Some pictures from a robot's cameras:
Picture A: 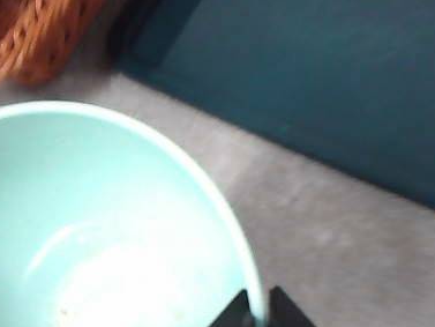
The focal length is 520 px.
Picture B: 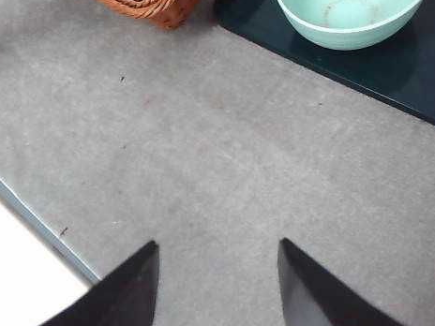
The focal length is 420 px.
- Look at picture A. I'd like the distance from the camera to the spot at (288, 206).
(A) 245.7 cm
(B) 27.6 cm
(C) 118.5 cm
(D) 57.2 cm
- B
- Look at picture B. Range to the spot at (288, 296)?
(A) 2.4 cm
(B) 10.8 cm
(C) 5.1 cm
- B
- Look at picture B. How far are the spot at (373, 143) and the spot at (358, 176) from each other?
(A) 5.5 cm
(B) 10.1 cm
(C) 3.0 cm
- C
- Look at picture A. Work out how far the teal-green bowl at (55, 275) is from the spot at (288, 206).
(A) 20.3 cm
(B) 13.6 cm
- B
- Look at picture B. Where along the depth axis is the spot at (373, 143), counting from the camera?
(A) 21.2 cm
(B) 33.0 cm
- B
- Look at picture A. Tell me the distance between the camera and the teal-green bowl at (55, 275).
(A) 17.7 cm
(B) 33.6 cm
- A
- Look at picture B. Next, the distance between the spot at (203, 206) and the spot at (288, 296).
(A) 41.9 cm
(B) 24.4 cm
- B
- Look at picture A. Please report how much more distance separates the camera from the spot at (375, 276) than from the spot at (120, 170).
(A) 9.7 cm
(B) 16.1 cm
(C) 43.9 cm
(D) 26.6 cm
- A
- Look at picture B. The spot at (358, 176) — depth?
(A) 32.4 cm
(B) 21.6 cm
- A
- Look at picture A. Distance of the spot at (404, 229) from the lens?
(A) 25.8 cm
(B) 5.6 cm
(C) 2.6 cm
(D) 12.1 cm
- A
